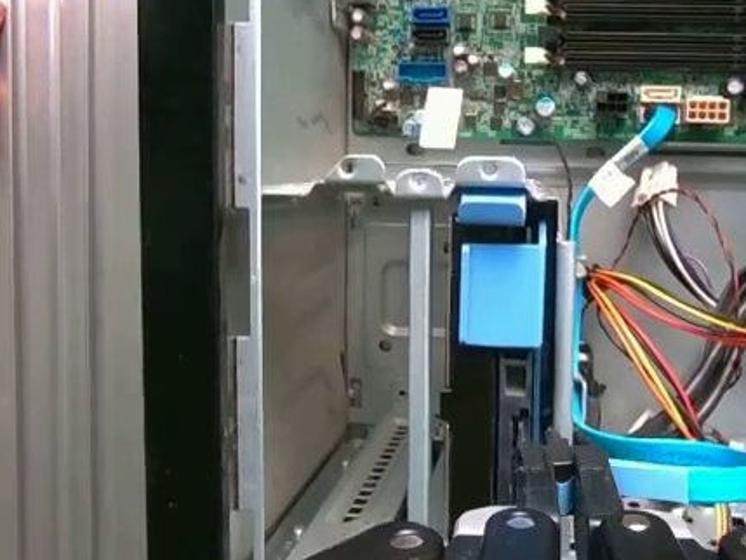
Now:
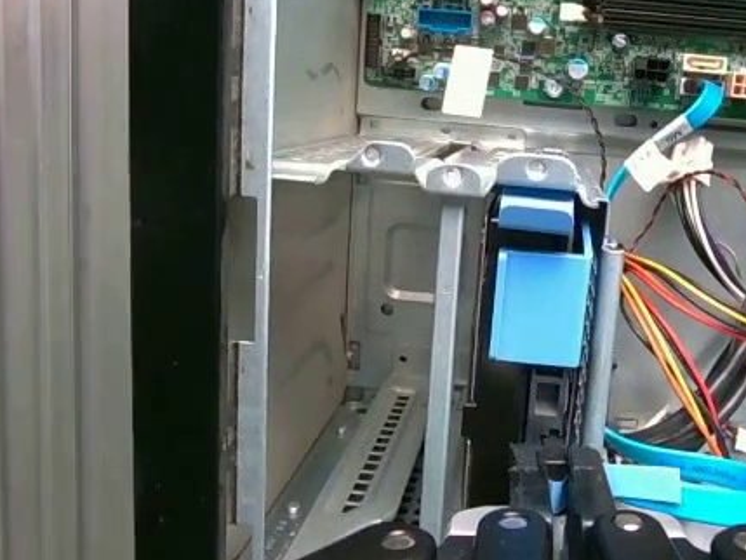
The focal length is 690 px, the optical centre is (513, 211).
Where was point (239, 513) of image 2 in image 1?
[241, 499]
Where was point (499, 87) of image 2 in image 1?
[476, 129]
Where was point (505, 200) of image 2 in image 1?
[464, 199]
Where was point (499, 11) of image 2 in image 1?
[471, 59]
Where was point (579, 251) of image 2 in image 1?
[535, 242]
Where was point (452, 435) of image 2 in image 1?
[434, 423]
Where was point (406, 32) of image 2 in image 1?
[388, 84]
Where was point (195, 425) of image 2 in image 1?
[199, 414]
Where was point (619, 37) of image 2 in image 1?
[580, 75]
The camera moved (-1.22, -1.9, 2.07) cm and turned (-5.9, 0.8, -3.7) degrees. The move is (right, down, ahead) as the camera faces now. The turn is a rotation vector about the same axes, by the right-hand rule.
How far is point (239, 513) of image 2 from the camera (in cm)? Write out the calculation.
Same point in image 1: (241, 499)
Lens distortion: small
Without the rotation = (241, 499) rotated by (5.9, -0.8, 3.7) degrees = (224, 403)
Parallax in y = 403 − 513 = -110 px
Pixels from centre = 403 − 211 = 192 px
Depth = (focal length × move down − pixels from centre × move ahead) / parallax = (690 × (-1.9) − 192 × 2.07) / (-110) = (-1311 − 397.44) / (-110) = -1708.44 / (-110) = 15.5 cm
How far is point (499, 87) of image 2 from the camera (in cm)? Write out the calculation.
Same point in image 1: (476, 129)
Lens distortion: small
Without the rotation = (476, 129) rotated by (5.9, -0.8, 3.7) degrees = (473, 53)
Parallax in y = 53 − 87 = -34 px
Pixels from centre = 53 − 211 = -158 px
Depth = (focal length × move down − pixels from centre × move ahead) / parallax = (690 × (-1.9) − (-158) × 2.07) / (-34) = (-1311 − (-327.06)) / (-34) = -983.94 / (-34) = 28.9 cm
